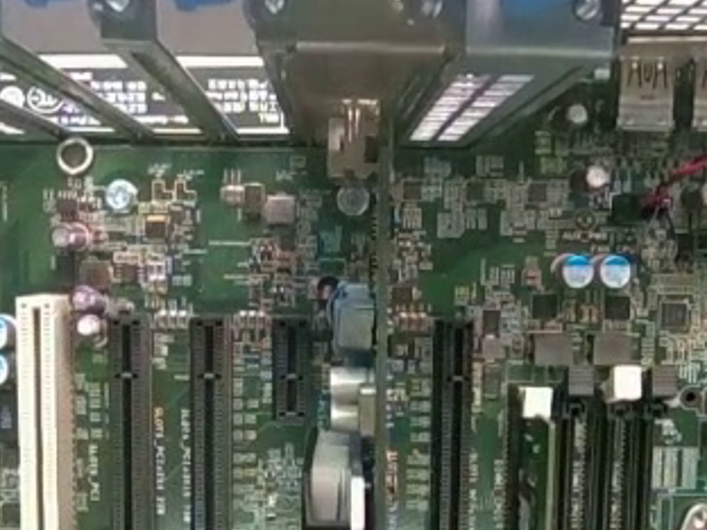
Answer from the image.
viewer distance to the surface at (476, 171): 9.0 inches
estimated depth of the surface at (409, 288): 9.0 inches
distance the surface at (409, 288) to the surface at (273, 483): 2.4 inches
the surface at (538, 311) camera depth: 9.0 inches
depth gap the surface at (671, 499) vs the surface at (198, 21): 4.2 inches
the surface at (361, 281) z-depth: 9.0 inches
